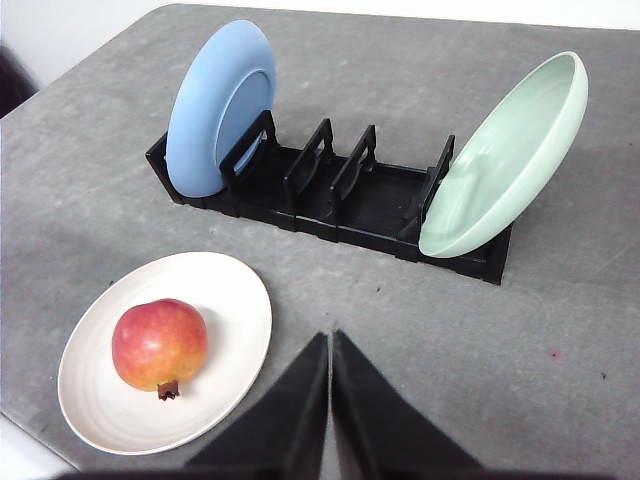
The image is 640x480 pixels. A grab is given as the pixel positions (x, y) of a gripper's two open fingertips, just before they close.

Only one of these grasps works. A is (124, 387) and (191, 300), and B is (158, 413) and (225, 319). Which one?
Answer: A

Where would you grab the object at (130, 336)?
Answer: [[124, 388], [194, 301]]

